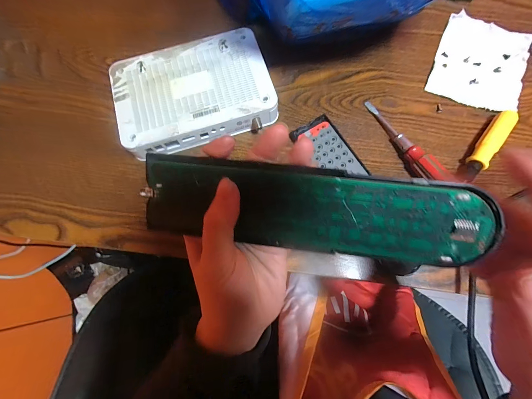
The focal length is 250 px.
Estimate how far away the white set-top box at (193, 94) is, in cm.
29.6
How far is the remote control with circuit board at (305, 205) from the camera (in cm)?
14.1
